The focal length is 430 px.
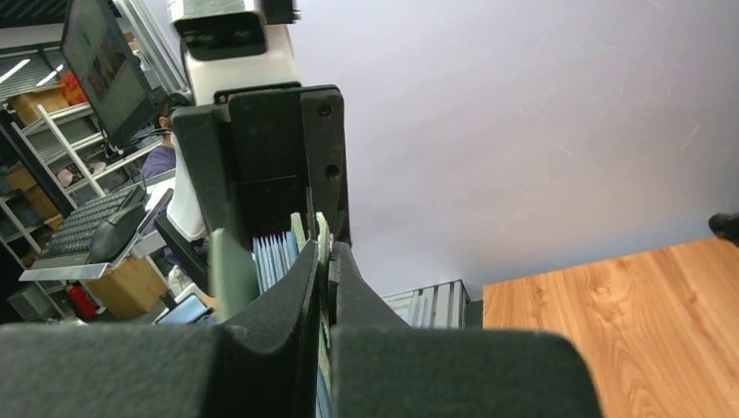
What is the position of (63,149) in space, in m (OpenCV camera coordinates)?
(-2.809, -0.546, 3.725)

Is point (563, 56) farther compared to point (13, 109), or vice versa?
point (13, 109)

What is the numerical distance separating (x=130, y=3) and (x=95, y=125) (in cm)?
412.9

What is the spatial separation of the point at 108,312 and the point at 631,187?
14.831 ft

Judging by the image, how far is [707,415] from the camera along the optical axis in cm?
41.8

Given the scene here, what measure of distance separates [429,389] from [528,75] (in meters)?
0.631

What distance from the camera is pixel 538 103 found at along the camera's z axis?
605 mm

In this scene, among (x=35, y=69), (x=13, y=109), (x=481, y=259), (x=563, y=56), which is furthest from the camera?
(x=35, y=69)

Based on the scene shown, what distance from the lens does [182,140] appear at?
20.4 centimetres

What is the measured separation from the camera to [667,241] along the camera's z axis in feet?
2.092

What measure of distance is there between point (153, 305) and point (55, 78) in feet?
7.768

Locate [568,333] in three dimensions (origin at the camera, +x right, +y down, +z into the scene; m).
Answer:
(0.256, 0.160, 0.568)

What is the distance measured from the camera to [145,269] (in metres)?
3.912

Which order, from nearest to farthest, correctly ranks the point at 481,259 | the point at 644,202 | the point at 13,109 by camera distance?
1. the point at 644,202
2. the point at 481,259
3. the point at 13,109

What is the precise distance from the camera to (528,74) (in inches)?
23.26

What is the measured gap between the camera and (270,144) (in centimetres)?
22.0

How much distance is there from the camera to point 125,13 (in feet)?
2.110

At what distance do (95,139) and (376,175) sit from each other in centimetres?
424.8

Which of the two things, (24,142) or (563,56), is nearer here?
(563,56)

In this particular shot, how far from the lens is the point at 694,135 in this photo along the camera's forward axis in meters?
0.578

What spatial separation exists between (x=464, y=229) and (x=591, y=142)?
229 mm

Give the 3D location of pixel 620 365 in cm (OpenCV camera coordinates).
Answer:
(28.0, 17.5, 49.6)

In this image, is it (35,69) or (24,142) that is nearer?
(24,142)
